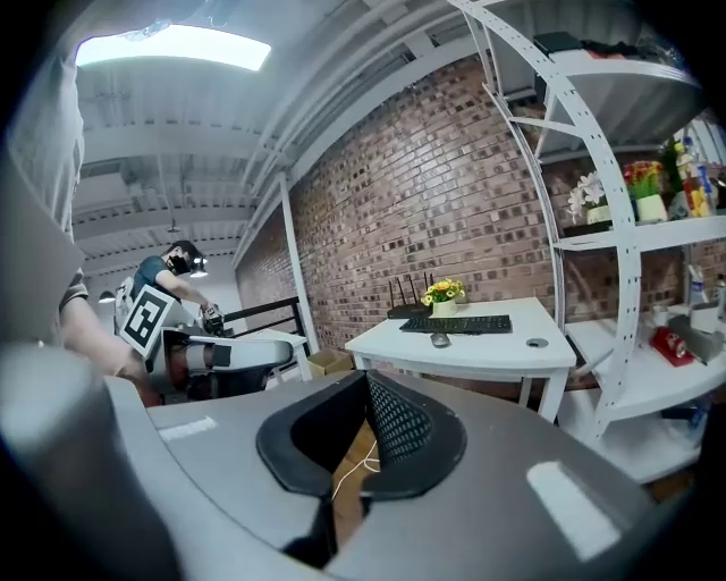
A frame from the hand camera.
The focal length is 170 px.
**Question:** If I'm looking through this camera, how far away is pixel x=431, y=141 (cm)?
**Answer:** 85.1 centimeters

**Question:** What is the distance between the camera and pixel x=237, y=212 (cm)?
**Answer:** 288.3 centimeters

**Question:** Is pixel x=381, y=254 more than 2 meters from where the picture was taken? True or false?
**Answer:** false

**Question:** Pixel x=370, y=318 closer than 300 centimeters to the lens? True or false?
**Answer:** true

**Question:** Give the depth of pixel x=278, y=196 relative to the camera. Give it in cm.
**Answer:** 216.6 centimeters

